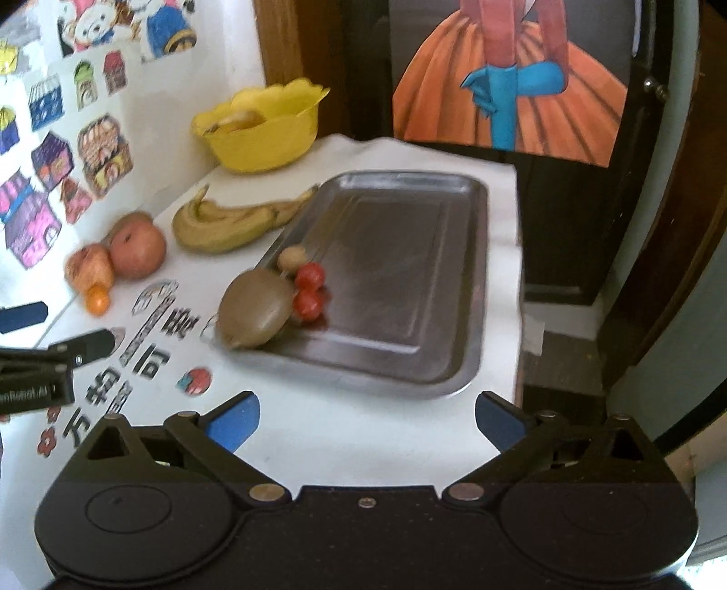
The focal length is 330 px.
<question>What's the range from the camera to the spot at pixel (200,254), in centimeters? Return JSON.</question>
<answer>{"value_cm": 35}</answer>
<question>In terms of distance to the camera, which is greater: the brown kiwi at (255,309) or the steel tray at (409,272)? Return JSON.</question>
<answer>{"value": "steel tray"}</answer>
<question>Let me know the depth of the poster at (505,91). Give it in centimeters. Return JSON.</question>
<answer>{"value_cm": 62}</answer>
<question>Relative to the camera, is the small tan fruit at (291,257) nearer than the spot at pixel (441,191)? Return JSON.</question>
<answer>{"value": true}</answer>
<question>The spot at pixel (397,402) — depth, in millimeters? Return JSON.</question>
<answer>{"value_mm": 222}</answer>
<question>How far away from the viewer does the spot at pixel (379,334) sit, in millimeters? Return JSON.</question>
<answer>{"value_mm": 258}</answer>
